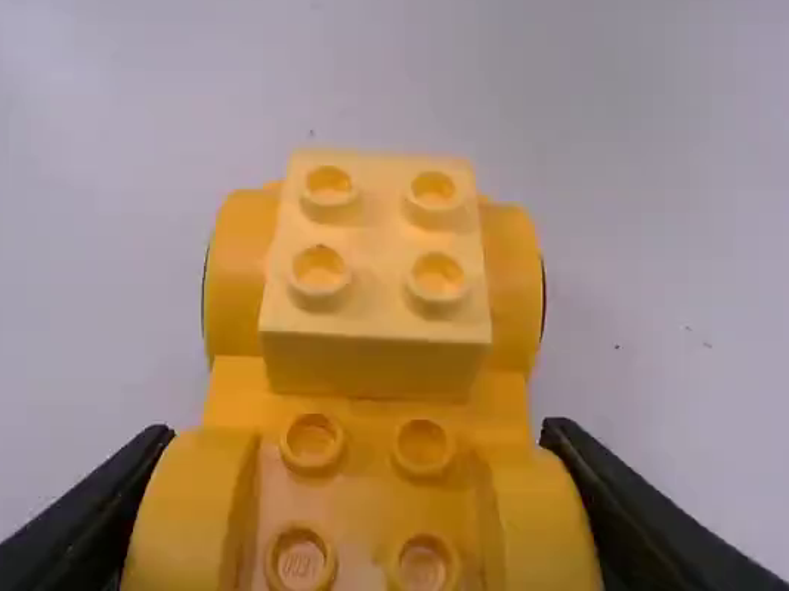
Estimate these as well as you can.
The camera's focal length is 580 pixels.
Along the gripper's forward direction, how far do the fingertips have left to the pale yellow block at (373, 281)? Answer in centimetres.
0.6 cm.
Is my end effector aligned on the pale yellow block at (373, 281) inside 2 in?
Yes.
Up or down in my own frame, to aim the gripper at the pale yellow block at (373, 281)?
Up.
